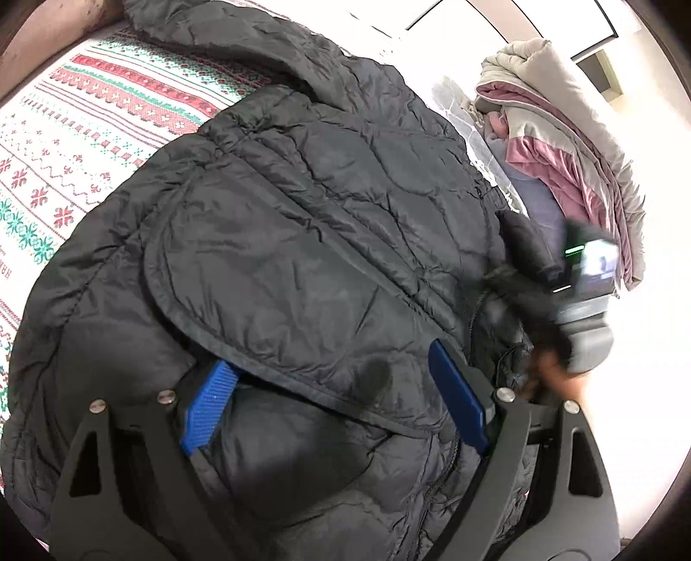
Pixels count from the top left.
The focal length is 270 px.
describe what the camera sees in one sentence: A wide-angle view of a black quilted jacket spread over a white fabric with red and green patterns, with gripper jaws with blue pads in the foreground, a blurry hand and dark device at right, and a pile of grey and pink bedding behind.
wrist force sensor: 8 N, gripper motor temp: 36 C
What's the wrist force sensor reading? 8 N
Estimate the camera's range to the black quilted puffer jacket at (302, 207). Roughly is fine. Answer in a sentence. From where the picture was taken, the black quilted puffer jacket at (302, 207) is about 0.15 m away.
Estimate how far the black quilted puffer jacket at (302, 207) lies from pixel (217, 93) in the physical scene. Roughly is fine. Answer in a sentence. In the real scene, pixel (217, 93) and the black quilted puffer jacket at (302, 207) are separated by 0.14 m, point to point.
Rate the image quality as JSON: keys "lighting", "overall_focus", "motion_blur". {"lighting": "bright, with the right side washed out", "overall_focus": "mostly sharp", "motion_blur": "yes, on the device and hand at the right"}
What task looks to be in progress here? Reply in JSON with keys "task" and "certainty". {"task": "handling or folding a garment laid on a patterned surface", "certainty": "medium"}
Is pixel (198, 225) at less than 0.07 m from the camera? no
